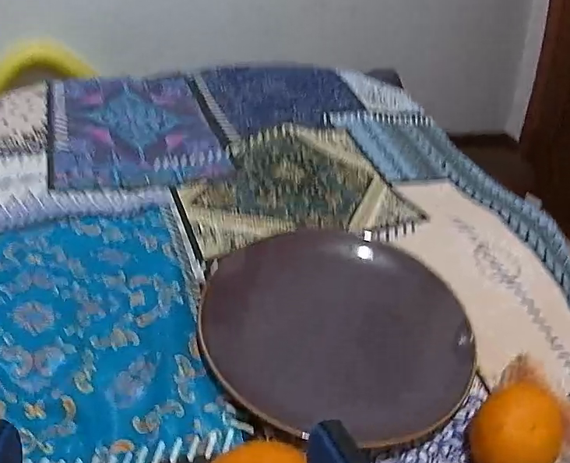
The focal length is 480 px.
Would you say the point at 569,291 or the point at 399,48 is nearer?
the point at 569,291

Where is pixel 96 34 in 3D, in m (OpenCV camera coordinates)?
(-0.483, -0.562, 1.174)

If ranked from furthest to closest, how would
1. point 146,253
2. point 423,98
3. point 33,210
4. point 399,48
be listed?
point 423,98 > point 399,48 > point 33,210 > point 146,253

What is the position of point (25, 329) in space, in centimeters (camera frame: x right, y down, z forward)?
(-17.1, 6.3, 28.0)

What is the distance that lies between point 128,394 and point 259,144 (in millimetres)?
342

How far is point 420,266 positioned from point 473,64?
184.1cm

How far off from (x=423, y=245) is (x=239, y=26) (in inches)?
45.13

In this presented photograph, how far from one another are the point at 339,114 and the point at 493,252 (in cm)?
27.8

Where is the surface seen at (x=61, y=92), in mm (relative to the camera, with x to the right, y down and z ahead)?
(-278, -191, 558)

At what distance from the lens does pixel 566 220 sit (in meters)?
1.809

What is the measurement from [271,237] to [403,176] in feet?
0.796

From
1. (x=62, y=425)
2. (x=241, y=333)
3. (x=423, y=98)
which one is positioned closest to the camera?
(x=62, y=425)

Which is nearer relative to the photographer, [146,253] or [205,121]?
[146,253]

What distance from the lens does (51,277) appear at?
1.097ft

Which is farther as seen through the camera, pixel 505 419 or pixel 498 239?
pixel 498 239

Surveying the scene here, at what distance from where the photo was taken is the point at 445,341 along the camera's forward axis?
32.3 centimetres

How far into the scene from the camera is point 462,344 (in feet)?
1.034

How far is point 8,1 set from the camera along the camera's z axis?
3.284 feet

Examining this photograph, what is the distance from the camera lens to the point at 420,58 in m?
1.747

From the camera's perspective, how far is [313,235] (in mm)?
391

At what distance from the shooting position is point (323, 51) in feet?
5.055

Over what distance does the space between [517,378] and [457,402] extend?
5.3 cm

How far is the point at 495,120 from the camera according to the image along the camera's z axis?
7.107ft
